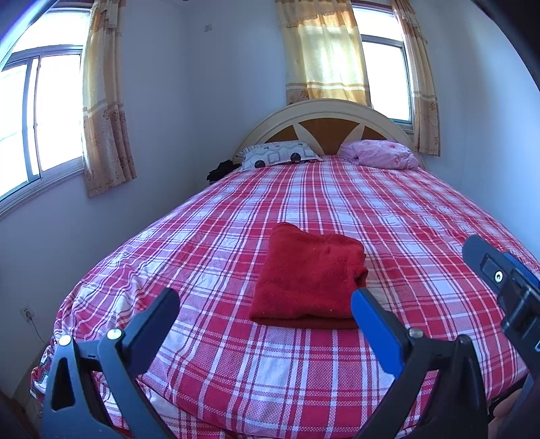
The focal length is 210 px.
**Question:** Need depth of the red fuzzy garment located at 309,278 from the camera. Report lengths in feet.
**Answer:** 1 ft.

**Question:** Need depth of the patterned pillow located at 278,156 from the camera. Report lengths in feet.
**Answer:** 5 ft.

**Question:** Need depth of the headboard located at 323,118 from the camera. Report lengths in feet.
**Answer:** 5 ft.

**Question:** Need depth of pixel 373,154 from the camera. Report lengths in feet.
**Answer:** 4 ft.

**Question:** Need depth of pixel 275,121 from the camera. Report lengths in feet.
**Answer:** 6 ft.

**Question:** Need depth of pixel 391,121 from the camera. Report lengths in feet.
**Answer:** 5 ft.

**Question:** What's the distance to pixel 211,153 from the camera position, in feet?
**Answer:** 7 ft.

